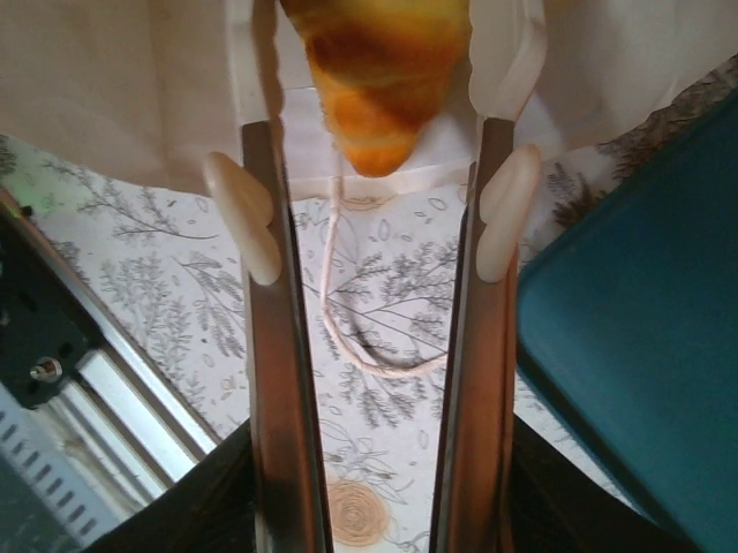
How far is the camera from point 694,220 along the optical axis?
0.18 metres

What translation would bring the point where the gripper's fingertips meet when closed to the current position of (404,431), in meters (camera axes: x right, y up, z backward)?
(0.015, -0.044, -0.130)

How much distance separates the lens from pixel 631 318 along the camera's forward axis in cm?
19.1

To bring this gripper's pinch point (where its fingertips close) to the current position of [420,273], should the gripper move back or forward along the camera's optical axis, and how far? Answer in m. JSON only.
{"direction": "forward", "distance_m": 0.116}

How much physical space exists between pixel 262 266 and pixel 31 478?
1.007ft

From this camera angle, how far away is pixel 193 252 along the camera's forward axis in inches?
9.33

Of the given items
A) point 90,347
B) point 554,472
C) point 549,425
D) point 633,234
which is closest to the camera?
point 554,472

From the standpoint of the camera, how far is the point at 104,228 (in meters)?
0.25

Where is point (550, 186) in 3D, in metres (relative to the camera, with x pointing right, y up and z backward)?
(0.078, 0.041, -0.194)

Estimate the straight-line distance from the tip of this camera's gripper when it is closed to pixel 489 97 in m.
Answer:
0.08

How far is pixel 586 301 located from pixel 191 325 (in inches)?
7.78

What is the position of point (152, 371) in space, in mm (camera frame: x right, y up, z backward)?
(-123, -51, -252)

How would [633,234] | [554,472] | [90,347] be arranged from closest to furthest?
[554,472]
[633,234]
[90,347]

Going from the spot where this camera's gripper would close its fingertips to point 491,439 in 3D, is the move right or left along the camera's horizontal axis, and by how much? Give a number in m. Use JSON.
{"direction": "right", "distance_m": 0.017}

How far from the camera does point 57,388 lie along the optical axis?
259 millimetres

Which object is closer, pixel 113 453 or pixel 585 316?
pixel 585 316

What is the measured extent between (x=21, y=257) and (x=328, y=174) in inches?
7.20

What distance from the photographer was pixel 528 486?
6.6cm

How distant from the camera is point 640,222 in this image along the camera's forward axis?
0.18m

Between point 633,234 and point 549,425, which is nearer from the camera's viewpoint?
point 633,234

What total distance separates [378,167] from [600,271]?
4.11 inches

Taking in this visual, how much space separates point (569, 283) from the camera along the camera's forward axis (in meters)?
0.19

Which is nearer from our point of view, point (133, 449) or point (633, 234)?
point (633, 234)

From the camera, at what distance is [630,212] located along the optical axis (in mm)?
185

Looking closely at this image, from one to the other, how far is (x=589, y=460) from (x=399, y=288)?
119mm

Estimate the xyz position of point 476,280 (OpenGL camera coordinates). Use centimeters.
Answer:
(1.9, 0.0, -7.9)

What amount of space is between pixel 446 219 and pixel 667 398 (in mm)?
123
